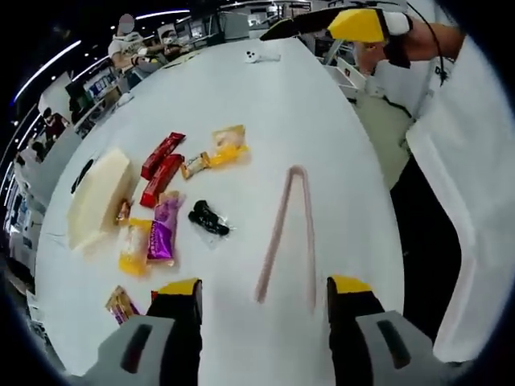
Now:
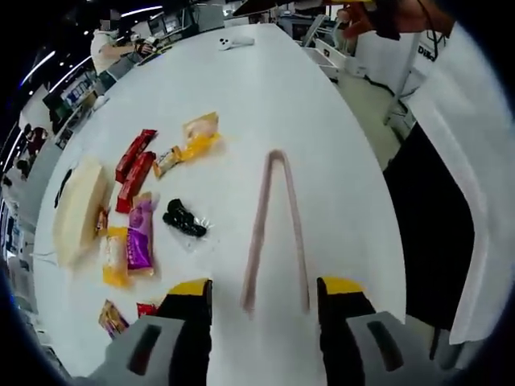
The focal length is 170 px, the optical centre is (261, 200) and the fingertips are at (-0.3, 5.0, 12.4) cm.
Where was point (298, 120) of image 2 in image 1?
[317, 139]
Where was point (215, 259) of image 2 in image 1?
[235, 256]
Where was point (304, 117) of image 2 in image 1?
[322, 137]
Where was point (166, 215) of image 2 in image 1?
[191, 214]
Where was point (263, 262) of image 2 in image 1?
[278, 262]
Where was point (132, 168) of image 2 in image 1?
[160, 167]
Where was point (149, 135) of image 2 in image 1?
[177, 138]
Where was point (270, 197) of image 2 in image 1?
[289, 206]
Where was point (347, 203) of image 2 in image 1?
[355, 216]
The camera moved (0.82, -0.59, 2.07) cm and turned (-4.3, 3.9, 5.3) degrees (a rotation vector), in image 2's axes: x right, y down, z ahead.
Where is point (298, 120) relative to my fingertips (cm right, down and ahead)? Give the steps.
Match in image 1: (317, 139)
Lens distortion: small
With the camera's turn undone = (317, 139) rotated by (4.3, -3.9, -5.3) degrees = (299, 121)
Parallax in x = 299 - 298 = 1 px, too small to triangulate
Depth by eye ≈ 19.8 cm
Right of the camera ≈ 4.7 cm
Down from the camera ≈ -10.3 cm
Offset = (right, down, depth) - fingertips = (4.7, -10.3, 19.8) - (-0.3, 5.0, 12.4) = (5.0, -15.3, 7.4) cm
Between the fingers? no
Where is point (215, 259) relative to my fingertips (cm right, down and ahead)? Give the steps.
Match in image 1: (235, 256)
Lens distortion: too large to triangulate
Depth by eye ≈ 13.4 cm
Right of the camera ≈ -3.9 cm
Down from the camera ≈ 5.0 cm
Offset = (right, down, depth) - fingertips = (-3.9, 5.0, 13.4) - (-0.3, 5.0, 12.4) = (-3.6, 0.0, 1.0) cm
Between the fingers? maybe
